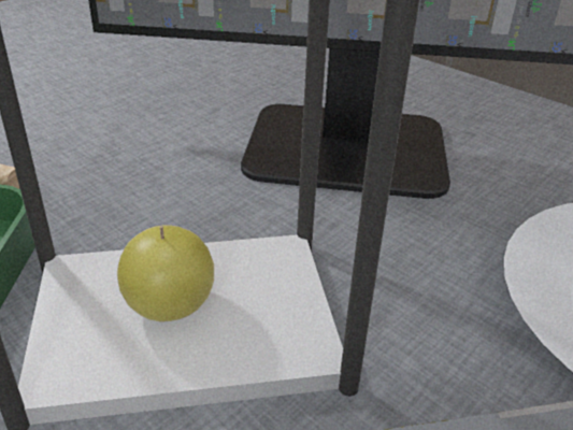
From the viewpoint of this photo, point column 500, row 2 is 571 millimeters away.
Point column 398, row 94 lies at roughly 289 millimeters from the camera.
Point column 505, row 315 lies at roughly 493 millimeters from the camera.
